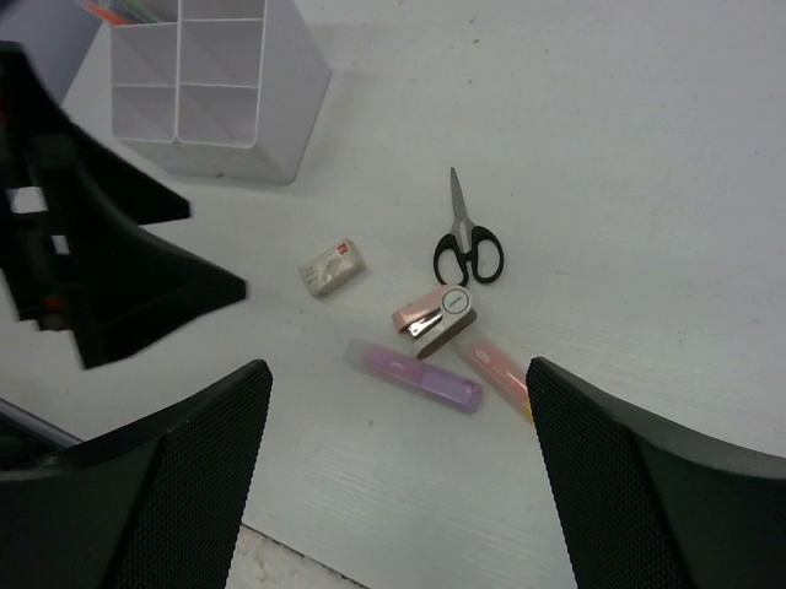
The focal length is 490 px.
The purple marker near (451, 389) sideways from the fingers: how far? Report lengths in inches. Tell me briefly.

Approximately 1.5 inches to the right.

Would you say the pink stapler is less than 17 inches from the gripper's fingertips? True or false?

true

The scissors closer than 7 inches to the fingertips? True or false?

false

In gripper-forward terms, how far away is the dirty white eraser from the tips? Report lengths in inches. Tell me briefly.

Approximately 8.6 inches.

Report the distance the purple marker lies ahead of the fingertips along the gripper's heading. Report lengths in inches. Tell me briefly.

4.0 inches ahead.

I need to line up with the dirty white eraser. How far sideways? Report lengths in inches. Reply in plain English.

Roughly 2.2 inches to the left for the dirty white eraser.

